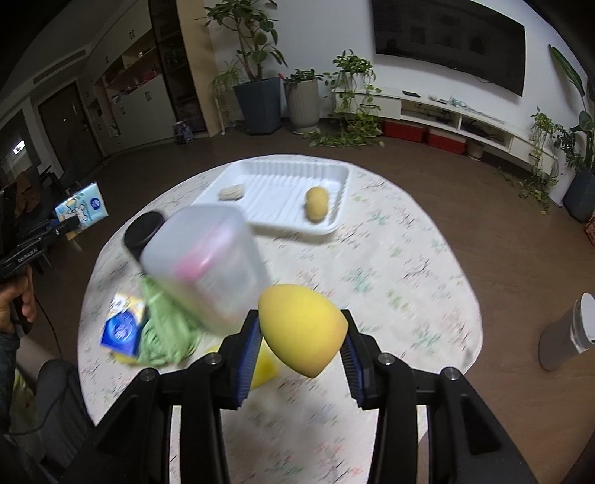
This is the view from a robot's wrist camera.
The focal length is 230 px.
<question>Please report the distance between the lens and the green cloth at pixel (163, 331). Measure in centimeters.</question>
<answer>20.1cm</answer>
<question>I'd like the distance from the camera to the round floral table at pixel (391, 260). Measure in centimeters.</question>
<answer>30.8cm</answer>
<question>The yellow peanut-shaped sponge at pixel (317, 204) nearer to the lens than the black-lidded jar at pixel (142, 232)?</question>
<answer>no</answer>
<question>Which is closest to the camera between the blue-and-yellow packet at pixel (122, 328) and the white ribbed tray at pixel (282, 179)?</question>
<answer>the blue-and-yellow packet</answer>
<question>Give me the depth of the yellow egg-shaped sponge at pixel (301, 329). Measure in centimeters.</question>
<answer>9.3cm</answer>
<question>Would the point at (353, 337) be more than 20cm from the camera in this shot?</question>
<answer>no</answer>
